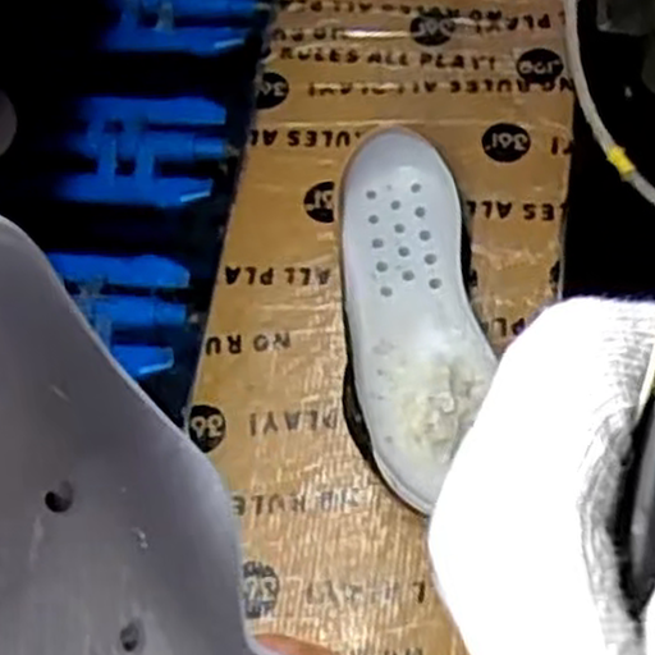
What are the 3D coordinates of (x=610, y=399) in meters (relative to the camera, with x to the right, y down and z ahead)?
(0.060, 0.015, 0.211)

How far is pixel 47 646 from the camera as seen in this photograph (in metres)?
0.17

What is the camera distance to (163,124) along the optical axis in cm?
77.0

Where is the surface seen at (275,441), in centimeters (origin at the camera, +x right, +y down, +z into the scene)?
(-3.2, 7.1, 64.0)

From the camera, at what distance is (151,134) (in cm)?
76.5

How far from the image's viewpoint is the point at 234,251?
68.8 centimetres

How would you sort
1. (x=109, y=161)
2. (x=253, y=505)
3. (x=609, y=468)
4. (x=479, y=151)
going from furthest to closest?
1. (x=109, y=161)
2. (x=479, y=151)
3. (x=253, y=505)
4. (x=609, y=468)

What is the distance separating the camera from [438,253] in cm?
65.7

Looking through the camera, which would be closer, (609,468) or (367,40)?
(609,468)

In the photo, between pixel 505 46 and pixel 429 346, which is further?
pixel 505 46

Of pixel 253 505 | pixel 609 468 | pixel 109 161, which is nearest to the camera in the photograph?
pixel 609 468

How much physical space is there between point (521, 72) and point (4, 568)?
62.2cm

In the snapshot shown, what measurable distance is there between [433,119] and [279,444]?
253 millimetres

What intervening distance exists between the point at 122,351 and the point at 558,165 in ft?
1.08

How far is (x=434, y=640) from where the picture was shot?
0.58m

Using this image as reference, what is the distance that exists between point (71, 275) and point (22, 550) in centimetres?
57.8

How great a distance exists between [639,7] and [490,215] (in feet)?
0.80

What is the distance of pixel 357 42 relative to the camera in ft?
2.41

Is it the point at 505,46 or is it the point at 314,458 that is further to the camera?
the point at 505,46

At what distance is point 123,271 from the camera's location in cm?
72.8

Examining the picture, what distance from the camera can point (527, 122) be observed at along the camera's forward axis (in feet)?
2.31

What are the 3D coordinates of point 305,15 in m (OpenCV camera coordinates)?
(-0.016, -0.229, 0.744)

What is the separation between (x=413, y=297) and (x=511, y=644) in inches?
17.73
